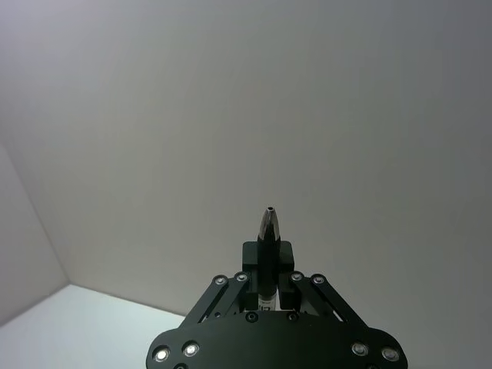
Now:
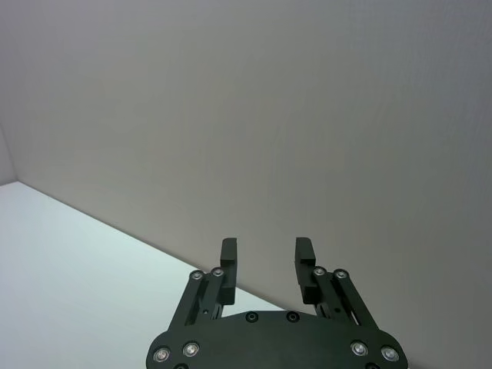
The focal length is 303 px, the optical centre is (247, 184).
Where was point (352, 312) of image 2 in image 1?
on the gripper
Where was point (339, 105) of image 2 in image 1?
[294, 162]
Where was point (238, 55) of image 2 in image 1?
[208, 143]
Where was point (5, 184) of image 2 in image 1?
[61, 290]
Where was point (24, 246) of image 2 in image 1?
[81, 344]
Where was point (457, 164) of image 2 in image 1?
[404, 186]
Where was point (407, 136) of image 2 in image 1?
[355, 173]
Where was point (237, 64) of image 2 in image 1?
[209, 150]
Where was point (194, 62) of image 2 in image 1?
[177, 156]
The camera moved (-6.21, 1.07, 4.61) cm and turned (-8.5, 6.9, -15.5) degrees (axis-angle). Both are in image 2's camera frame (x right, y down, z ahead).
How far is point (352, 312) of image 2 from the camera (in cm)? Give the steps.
Same point in image 1: it moves with the camera, so can't triangulate
Depth by eye ≈ 13.6 cm
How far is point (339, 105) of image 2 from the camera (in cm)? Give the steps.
Same point in image 1: (294, 162)
Lens distortion: small
Corrected for the turn = (294, 162) rotated by (8.5, -6.9, 15.5) degrees = (268, 126)
Parallax in x = 268 − 339 = -71 px
Pixels from centre = 268 − 247 = 21 px
Depth = (focal length × move right − pixels from centre × move ahead) ÷ parallax = (303 × (-6.21) − 21 × 4.61) ÷ (-71) = (-1881.63 − 96.81) ÷ (-71) = -1978.44 ÷ (-71) = 27.9 cm
